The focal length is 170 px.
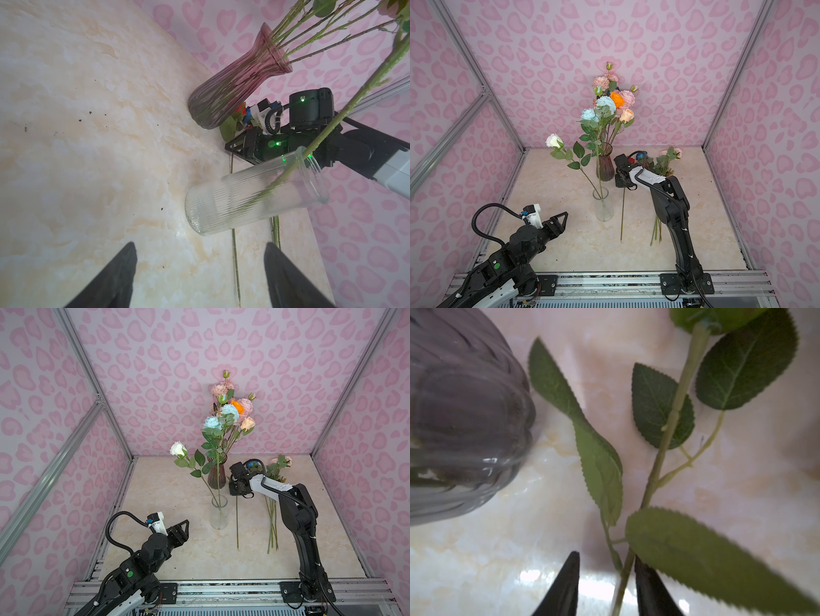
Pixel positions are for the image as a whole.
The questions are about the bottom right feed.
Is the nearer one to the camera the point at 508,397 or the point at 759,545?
the point at 508,397

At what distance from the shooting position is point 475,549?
106 millimetres

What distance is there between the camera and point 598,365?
99 millimetres

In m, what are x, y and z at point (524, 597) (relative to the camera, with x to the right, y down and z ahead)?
(-0.058, 0.080, 0.106)

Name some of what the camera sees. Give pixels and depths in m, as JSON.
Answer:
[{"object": "purple vase", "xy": [441, 428], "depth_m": 0.048}]

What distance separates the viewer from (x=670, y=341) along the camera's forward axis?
9.8 centimetres

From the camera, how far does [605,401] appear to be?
0.100m

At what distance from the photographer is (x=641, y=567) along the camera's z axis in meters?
0.080

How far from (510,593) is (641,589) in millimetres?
89

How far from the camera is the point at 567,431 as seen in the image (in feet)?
0.332

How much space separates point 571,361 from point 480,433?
65mm

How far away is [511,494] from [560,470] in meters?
0.035

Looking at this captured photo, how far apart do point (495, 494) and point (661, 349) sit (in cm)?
12.8

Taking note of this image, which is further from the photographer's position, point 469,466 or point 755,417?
point 755,417

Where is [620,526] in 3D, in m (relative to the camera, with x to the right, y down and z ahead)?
(0.003, 0.036, 0.101)

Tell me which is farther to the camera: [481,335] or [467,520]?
[467,520]

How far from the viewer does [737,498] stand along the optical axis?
0.098 metres

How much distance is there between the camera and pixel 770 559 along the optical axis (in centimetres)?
9.9
